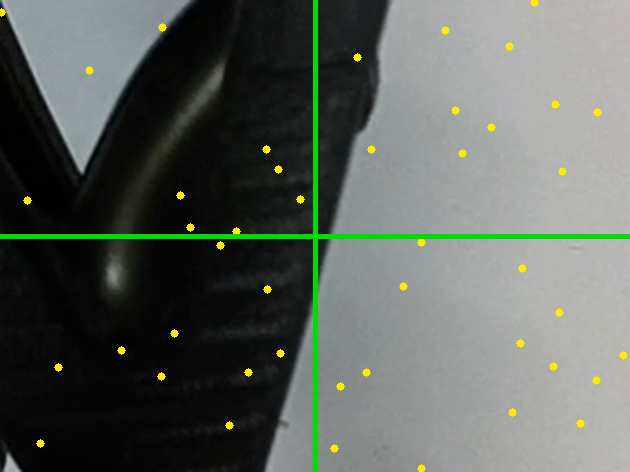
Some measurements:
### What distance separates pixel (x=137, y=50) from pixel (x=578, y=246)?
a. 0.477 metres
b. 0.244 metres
b. 0.244 metres

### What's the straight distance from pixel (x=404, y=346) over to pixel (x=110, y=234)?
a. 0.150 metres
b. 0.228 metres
b. 0.228 metres

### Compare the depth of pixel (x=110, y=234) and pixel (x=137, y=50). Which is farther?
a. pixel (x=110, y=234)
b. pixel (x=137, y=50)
b. pixel (x=137, y=50)

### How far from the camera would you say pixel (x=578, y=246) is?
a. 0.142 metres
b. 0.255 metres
b. 0.255 metres

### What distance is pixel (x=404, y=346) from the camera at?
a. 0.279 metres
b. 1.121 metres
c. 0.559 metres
a. 0.279 metres

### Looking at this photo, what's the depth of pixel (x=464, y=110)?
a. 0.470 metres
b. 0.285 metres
b. 0.285 metres

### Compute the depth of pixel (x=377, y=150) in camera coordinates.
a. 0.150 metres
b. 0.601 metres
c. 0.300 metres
c. 0.300 metres

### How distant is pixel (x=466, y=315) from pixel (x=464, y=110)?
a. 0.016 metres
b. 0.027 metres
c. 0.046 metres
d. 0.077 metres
d. 0.077 metres

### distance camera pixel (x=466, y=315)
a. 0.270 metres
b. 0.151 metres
a. 0.270 metres

